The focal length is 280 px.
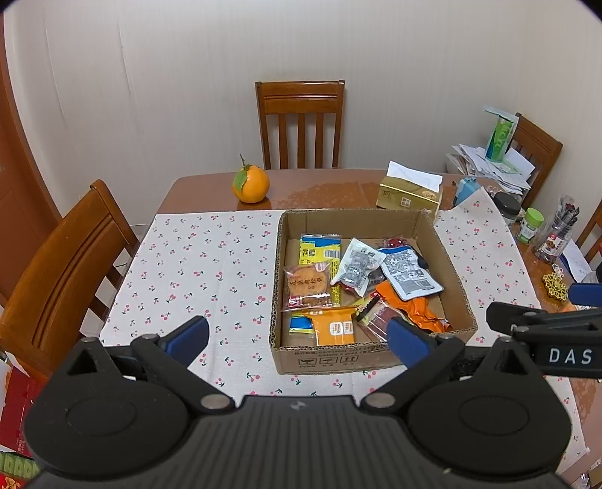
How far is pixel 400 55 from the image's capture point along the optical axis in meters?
0.960

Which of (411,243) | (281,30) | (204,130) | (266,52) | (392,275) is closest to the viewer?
(392,275)

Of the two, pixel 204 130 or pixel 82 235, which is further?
pixel 204 130

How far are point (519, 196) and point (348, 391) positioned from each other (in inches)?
47.90

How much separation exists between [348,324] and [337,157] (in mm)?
1063

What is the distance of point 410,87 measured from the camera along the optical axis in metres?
1.065

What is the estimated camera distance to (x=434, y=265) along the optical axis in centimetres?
41.3

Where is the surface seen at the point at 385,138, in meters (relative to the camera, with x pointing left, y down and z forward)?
(-0.439, -0.565, 1.263)

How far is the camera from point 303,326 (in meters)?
0.357

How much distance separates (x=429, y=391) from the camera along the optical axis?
0.059 m

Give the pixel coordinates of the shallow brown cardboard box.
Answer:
[371,350]

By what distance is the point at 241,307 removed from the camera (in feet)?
1.343

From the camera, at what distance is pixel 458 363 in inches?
3.09

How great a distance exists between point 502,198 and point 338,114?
2.783ft

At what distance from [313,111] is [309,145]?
17.5cm

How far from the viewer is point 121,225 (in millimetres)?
517

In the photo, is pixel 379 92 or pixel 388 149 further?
pixel 388 149

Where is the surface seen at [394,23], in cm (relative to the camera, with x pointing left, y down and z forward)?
(-41.8, -99.1, 85.5)
